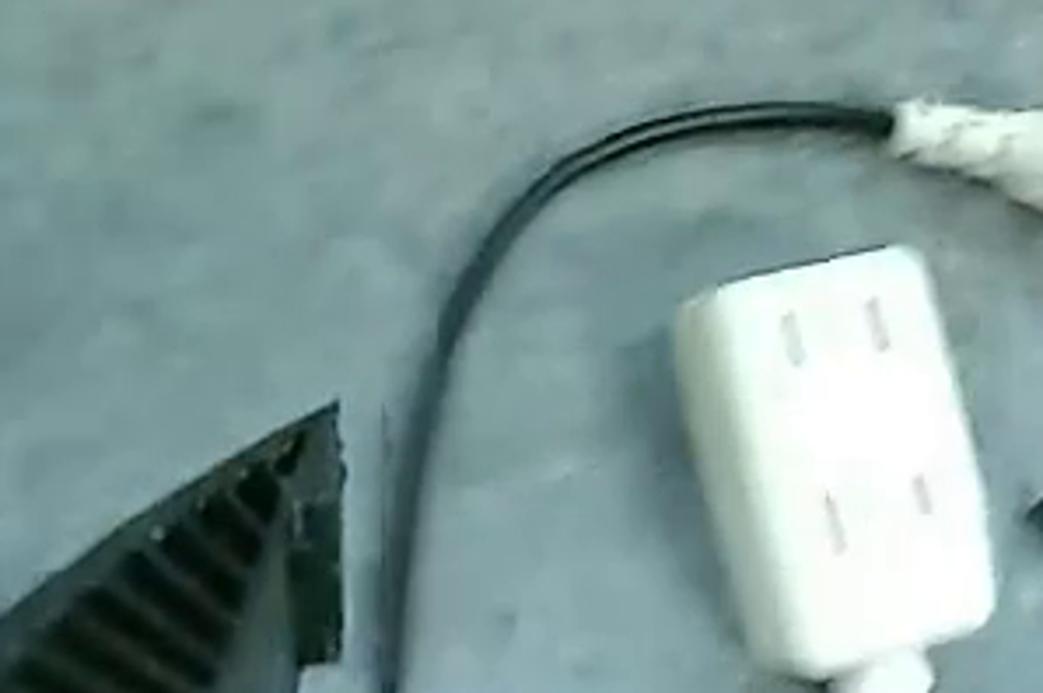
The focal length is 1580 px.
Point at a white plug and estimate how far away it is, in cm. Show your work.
Pixel: (831, 435)
Edges: (715, 522), (973, 458)
Size in the image = √((973 - 715)² + (522 - 458)²) = 266 px
Actual size ≈ 3.4 cm
Depth = focal length × actual size / size in the image = 1580 × 3.4 / 266 = 20.2 cm
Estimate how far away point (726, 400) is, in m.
0.207
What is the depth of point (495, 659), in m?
0.208
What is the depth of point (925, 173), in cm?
23.8
